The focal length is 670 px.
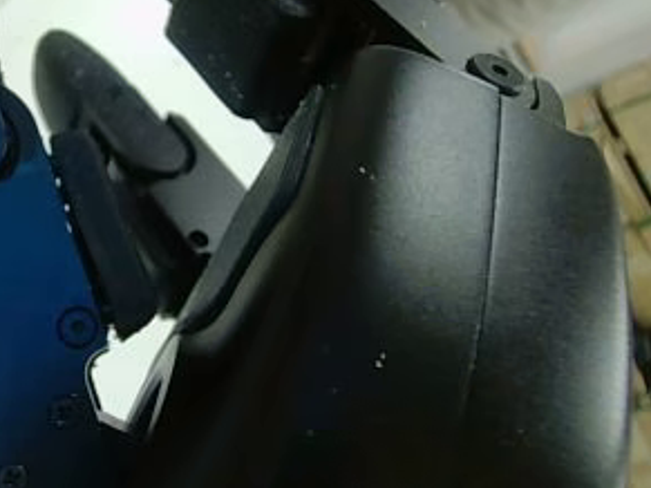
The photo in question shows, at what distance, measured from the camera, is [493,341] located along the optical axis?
6.6cm

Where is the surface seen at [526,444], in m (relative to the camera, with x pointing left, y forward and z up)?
(-0.016, 0.064, -0.017)

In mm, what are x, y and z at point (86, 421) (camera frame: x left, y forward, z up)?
(25, 69, -19)

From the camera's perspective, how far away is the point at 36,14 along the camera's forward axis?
1.136 feet

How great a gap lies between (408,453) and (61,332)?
0.037 metres

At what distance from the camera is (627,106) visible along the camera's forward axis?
3.088 metres

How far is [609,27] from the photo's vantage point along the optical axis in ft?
10.856

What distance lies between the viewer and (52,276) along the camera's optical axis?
7.1 centimetres

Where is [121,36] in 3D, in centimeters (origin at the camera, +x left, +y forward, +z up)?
(13.0, 42.0, 13.6)

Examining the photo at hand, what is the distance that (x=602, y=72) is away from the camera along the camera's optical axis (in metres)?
3.345

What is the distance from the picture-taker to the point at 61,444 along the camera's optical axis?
2.66 inches

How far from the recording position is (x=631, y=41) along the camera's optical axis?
3297 millimetres

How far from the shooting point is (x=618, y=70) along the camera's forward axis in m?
3.321
